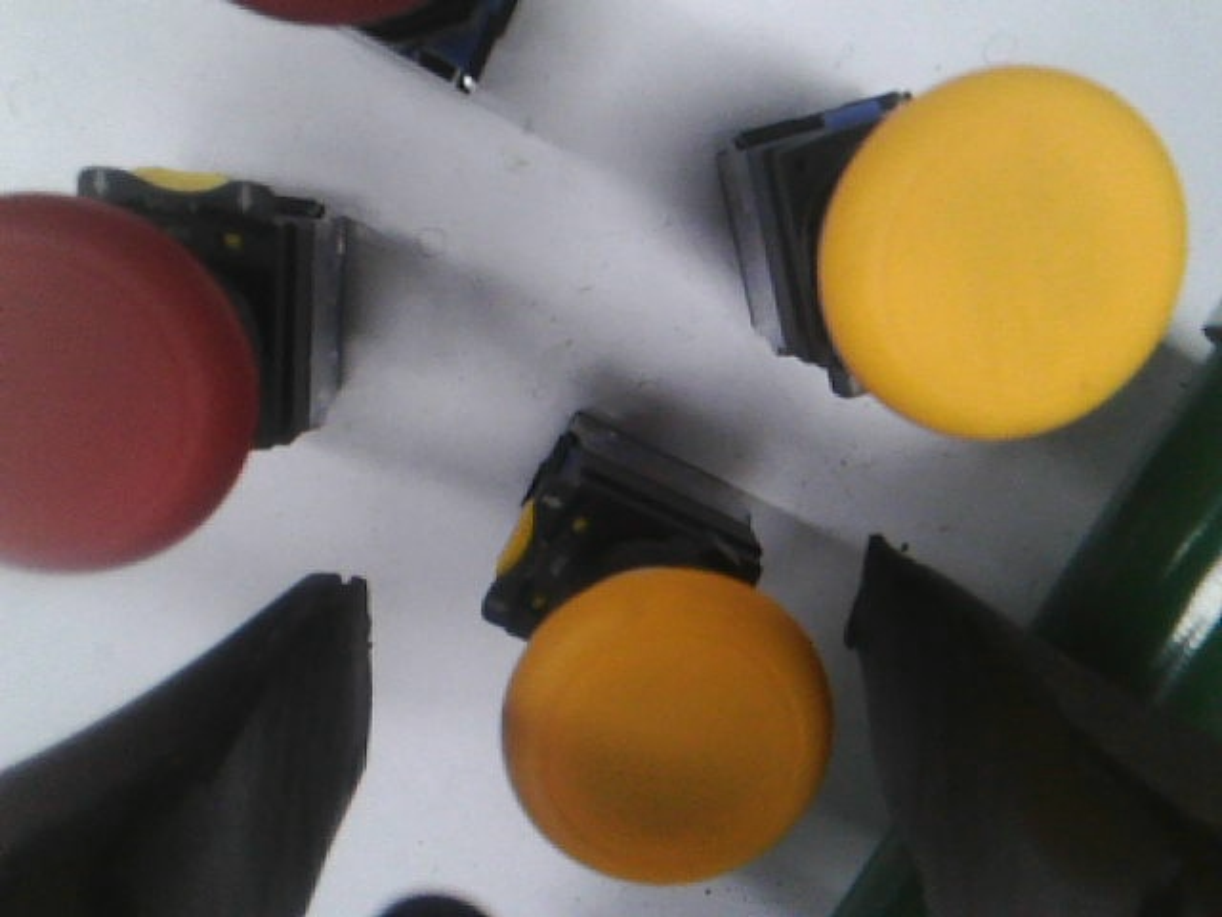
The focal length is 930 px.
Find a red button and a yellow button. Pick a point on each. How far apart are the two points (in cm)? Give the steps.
Red button: pixel (128, 373), depth ≈ 9.2 cm
Yellow button: pixel (1003, 243), depth ≈ 9.7 cm
Gap in the image plane ≈ 8.8 cm
Depth gap = 9.7 - 9.2 = 0.5 cm
Distance = √(gap in the image plane² + depth gap²) = √(8.8² + 0.5²) = 8.8 cm
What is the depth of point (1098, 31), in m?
0.168
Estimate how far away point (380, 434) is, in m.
0.174
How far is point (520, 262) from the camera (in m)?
0.169
